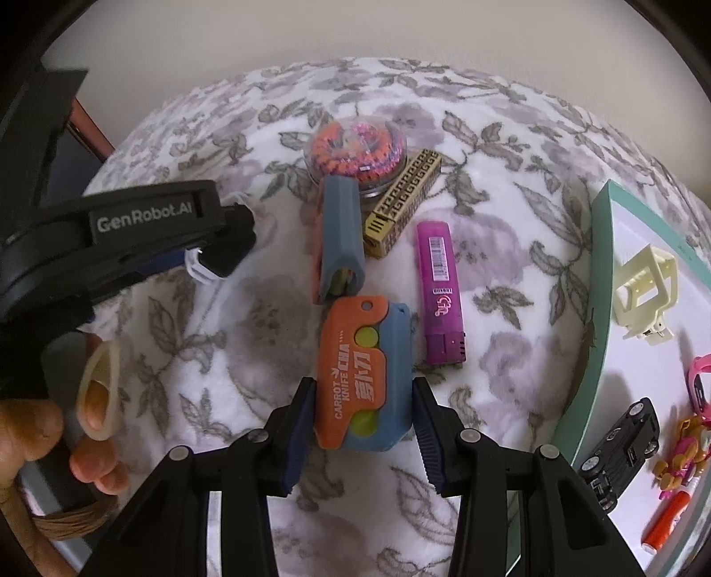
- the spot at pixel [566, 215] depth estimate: 14.6 centimeters
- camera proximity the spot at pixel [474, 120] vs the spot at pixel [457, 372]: The spot at pixel [457, 372]
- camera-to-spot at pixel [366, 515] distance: 11.3 centimeters
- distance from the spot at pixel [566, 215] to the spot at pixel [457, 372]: 14.2 centimeters
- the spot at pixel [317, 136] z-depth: 16.1 centimeters
